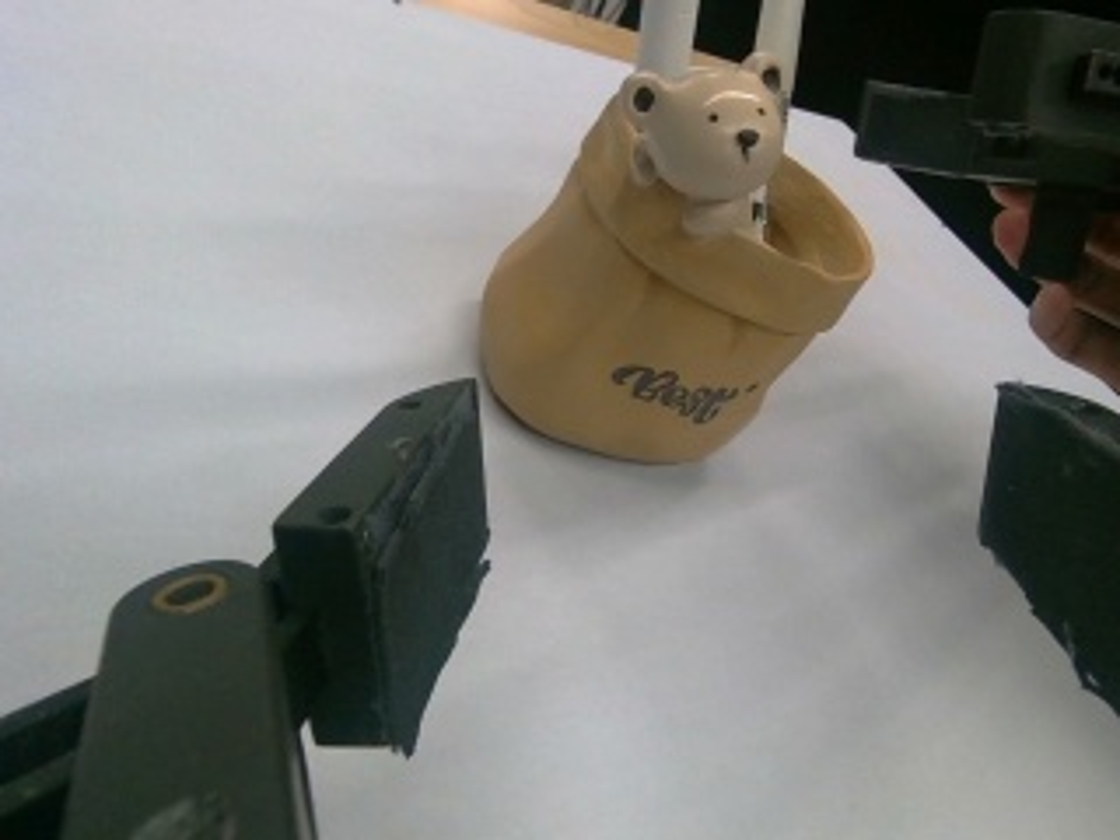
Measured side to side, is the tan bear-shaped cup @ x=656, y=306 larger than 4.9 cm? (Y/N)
Y
